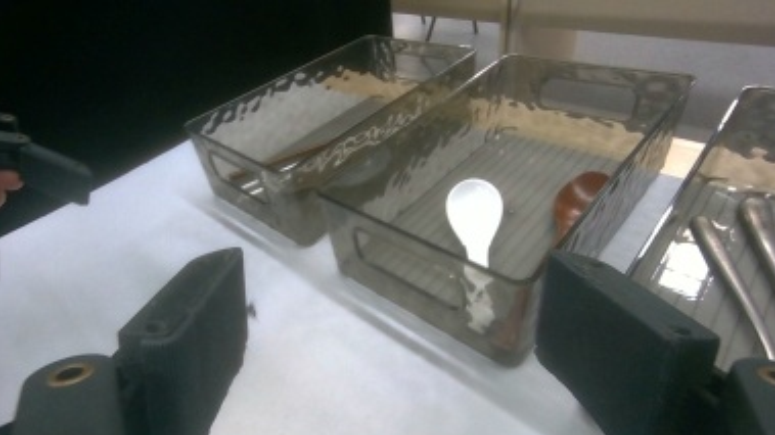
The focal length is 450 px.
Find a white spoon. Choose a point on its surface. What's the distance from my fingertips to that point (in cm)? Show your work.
Where the fingertips would meet: at (386, 271), depth ≈ 11.2 cm
White spoon: at (473, 203), depth ≈ 34.7 cm
Ahead = object depth − fingertip depth = 34.7 − 11.2 = 23.5 cm
Right of the fingertips ≈ 8.6 cm
Down from the fingertips ≈ -4.0 cm
Distance = √(ahead² + right² + down²) = √(23.5² + 8.6² + (-4.0)²) = 25.3 cm
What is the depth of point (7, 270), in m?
0.413
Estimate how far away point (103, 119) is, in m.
0.704
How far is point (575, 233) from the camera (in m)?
0.237
